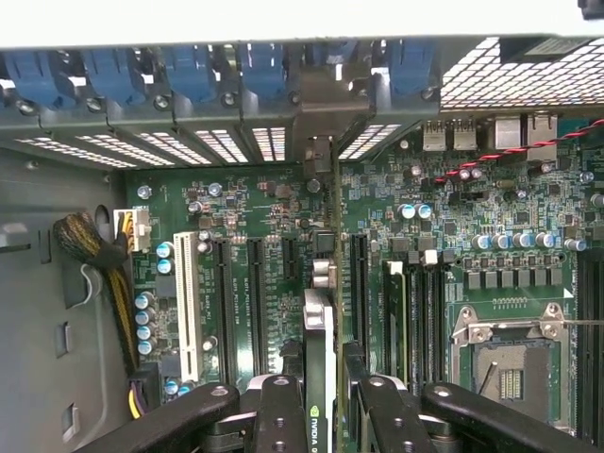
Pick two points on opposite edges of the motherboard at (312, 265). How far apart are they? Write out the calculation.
Real span ≈ 27.2 cm
Edges: (142, 252), (576, 287)
Apparent span = √((576 - 142)² + (287 - 252)²) = 435 px
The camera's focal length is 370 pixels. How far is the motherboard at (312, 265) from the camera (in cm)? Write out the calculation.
Depth = focal length × real span / apparent span = 370 × 27.2 / 435 = 23.1 cm
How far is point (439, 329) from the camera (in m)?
0.229
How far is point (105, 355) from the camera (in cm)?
20.1
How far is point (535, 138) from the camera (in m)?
0.199
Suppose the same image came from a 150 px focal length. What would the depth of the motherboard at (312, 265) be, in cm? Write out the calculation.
Depth = focal length × real span / apparent span = 150 × 27.2 / 435 = 9.4 cm
